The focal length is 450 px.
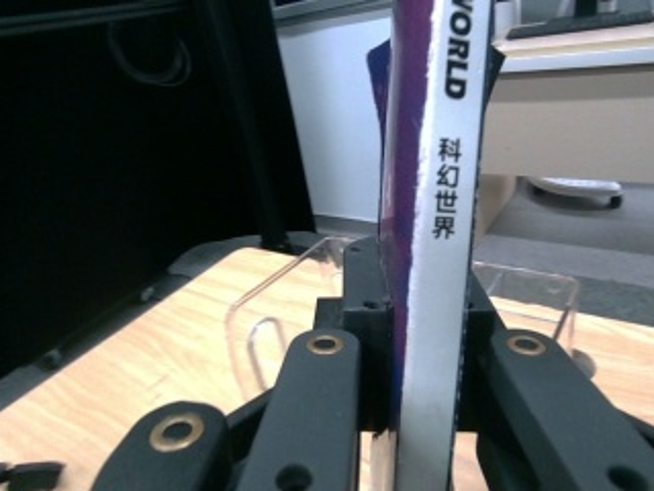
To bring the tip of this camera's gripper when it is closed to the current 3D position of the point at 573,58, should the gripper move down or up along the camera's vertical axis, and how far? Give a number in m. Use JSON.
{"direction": "up", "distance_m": 0.527}

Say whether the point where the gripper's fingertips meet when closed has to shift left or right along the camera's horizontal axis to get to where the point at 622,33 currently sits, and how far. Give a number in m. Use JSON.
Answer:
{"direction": "right", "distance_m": 0.810}

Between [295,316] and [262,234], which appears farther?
[262,234]

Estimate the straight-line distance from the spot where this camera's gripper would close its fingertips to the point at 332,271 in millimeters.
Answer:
350

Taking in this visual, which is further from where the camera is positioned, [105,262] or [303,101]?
[303,101]

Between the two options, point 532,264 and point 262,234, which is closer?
point 532,264

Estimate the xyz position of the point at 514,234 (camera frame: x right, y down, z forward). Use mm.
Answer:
(758, -46, 1745)

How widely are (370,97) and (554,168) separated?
0.715 m

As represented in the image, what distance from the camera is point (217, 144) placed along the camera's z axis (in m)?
1.848

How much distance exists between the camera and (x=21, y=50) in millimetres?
1287

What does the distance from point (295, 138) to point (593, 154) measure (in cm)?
106.6

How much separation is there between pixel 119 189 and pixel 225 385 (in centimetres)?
130.6

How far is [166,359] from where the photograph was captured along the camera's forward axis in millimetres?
567

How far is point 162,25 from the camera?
1.552 m

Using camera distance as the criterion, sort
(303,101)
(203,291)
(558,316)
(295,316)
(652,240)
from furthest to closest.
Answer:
(303,101) → (652,240) → (203,291) → (295,316) → (558,316)

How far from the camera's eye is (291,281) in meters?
0.424

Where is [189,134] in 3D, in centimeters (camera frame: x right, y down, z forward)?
(-52.3, -42.7, 174.0)

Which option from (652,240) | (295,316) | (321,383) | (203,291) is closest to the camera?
(321,383)

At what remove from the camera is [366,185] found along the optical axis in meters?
1.918

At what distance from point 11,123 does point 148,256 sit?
633 millimetres

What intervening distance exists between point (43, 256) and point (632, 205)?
2.172 meters

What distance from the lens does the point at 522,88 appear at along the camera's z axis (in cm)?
132.3

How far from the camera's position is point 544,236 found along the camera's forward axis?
1686 mm

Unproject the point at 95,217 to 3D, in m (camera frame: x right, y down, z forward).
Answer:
(-0.782, -0.094, 1.561)

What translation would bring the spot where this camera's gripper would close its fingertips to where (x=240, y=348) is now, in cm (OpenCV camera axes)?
(-9.0, 8.2, 27.5)

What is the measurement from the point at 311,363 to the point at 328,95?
182.6 cm

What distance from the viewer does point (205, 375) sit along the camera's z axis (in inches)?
20.57
